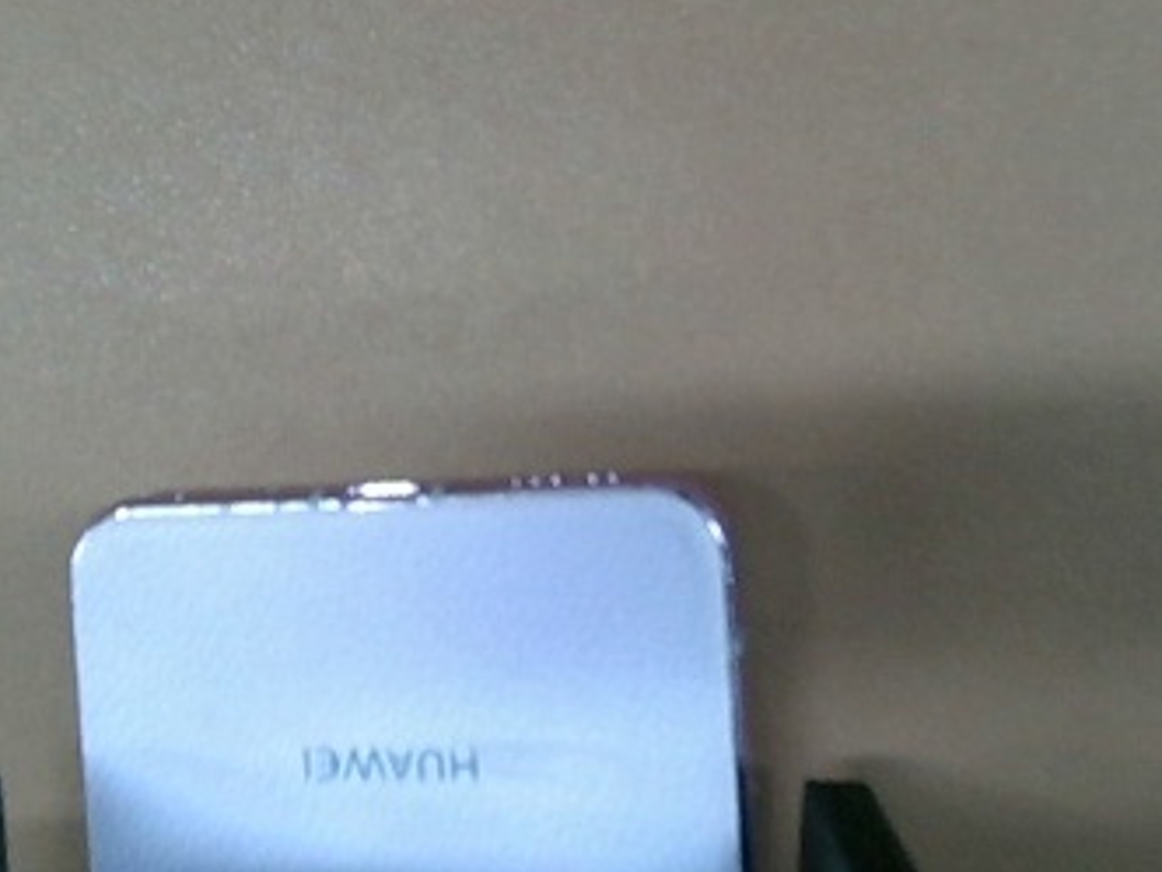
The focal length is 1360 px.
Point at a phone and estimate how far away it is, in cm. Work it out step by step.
Location: (414, 803)
Endpoints: (93, 849), (739, 806)
Size in the image = sqrt((739 - 93)^2 + (849 - 806)^2) = 647 px
Actual size ≈ 7.1 cm
Distance = focal length * actual size / size in the image = 1360 * 7.1 / 647 = 14.9 cm
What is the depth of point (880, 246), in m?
0.156
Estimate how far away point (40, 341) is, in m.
0.169
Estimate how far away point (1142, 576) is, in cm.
15.2
